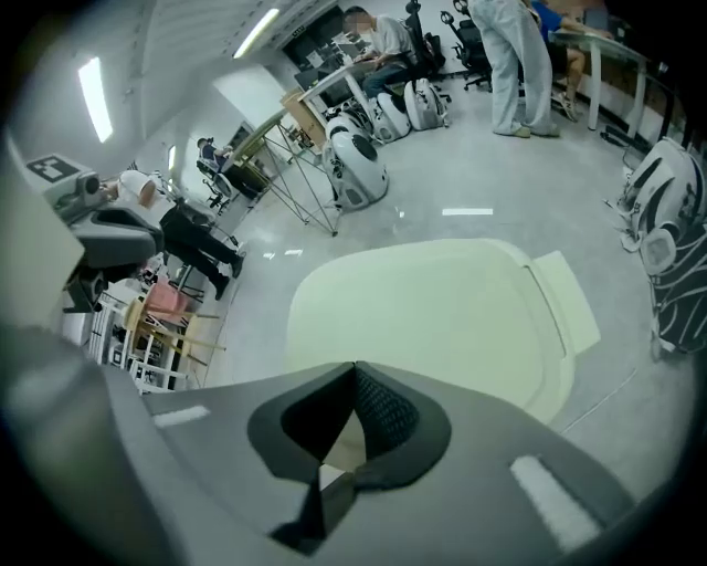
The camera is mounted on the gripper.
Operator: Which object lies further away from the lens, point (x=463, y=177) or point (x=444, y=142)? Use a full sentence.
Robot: Measured from the camera, the farther of point (x=463, y=177) and point (x=444, y=142) is point (x=444, y=142).
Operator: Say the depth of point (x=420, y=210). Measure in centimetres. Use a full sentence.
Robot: Point (x=420, y=210) appears at a camera distance of 72 centimeters.
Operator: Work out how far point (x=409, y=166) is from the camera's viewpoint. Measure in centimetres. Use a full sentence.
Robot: The image puts point (x=409, y=166) at a depth of 92 centimeters.
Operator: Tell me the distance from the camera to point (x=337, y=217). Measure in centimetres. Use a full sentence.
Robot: Relative to the camera, point (x=337, y=217) sits at a depth of 105 centimeters.
